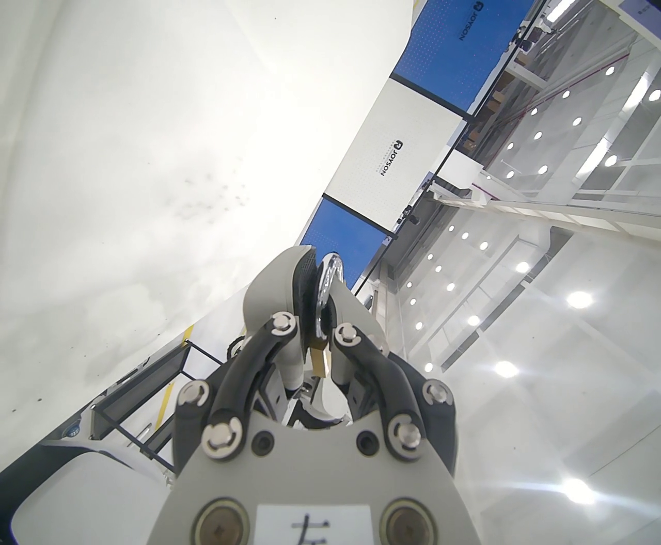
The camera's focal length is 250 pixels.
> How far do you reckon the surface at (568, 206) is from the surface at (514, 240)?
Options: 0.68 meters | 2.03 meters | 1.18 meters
2.03 meters
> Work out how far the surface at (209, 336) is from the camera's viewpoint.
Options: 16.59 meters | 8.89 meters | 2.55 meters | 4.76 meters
2.55 meters
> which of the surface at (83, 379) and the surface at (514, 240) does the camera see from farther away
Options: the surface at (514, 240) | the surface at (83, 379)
the surface at (514, 240)
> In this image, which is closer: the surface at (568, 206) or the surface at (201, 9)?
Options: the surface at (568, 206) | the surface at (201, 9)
the surface at (201, 9)
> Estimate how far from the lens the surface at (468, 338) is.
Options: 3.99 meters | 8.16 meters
8.16 meters
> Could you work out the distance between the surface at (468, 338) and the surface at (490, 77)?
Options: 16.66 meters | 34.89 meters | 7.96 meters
7.96 meters
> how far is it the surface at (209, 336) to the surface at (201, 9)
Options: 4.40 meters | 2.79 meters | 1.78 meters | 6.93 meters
2.79 meters
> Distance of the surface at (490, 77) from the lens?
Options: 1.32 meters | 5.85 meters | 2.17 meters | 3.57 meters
2.17 meters
